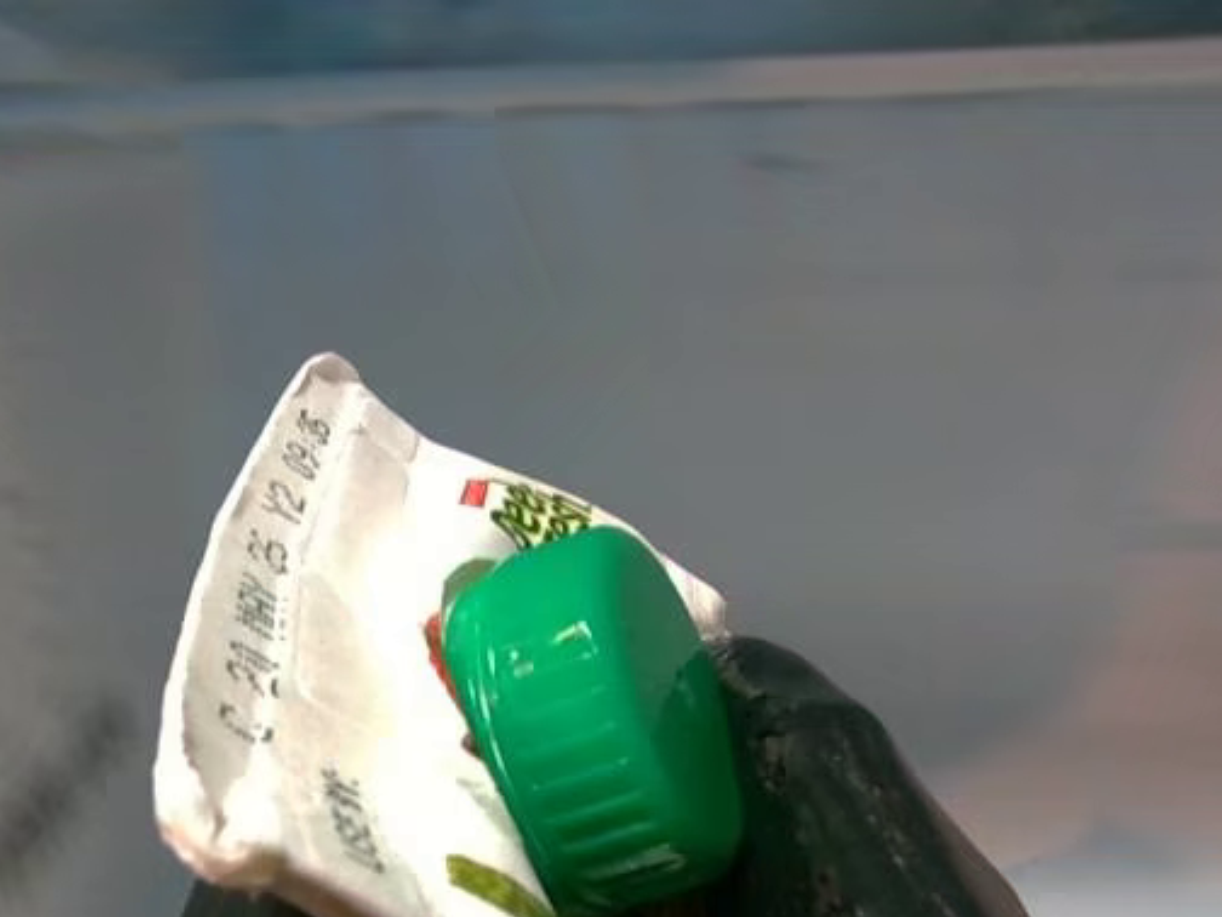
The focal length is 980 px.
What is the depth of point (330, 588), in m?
0.07
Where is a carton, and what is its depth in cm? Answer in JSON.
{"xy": [374, 731], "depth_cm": 6.6}
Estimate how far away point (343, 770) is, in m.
0.06
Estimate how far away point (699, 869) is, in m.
0.07
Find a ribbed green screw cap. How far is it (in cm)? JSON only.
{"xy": [590, 714], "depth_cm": 6.7}
